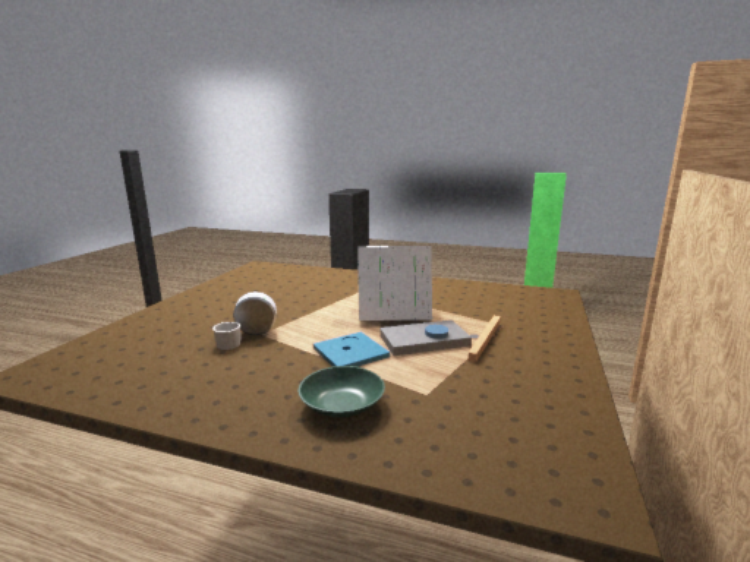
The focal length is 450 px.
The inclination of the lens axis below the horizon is 18 deg.
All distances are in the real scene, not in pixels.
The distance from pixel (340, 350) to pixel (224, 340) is 8.9 inches.
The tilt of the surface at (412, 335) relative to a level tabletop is 0 deg.
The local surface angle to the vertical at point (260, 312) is 0 deg.
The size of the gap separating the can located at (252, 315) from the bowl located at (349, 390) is 9.2 inches.
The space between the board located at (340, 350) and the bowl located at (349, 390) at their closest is 1.4 inches.
